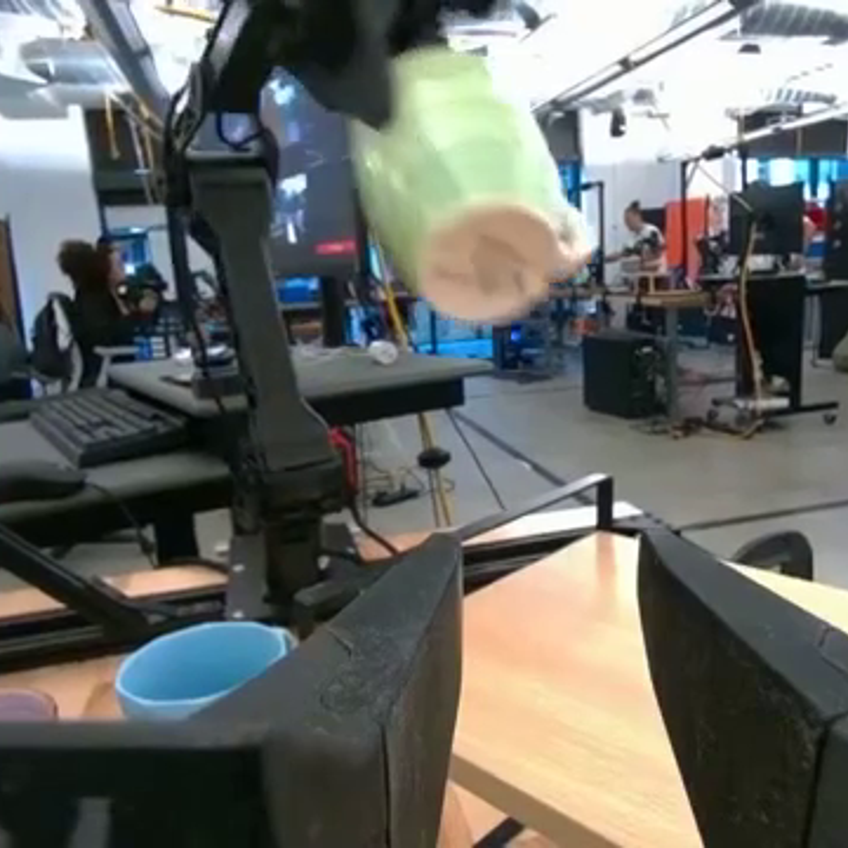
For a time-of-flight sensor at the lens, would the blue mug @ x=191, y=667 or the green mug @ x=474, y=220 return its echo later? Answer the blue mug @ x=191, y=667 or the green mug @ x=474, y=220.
The blue mug

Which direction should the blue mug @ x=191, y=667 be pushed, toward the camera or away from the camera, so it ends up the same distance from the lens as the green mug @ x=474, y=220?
Toward the camera

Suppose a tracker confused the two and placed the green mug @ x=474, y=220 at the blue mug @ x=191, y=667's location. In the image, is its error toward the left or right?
Left

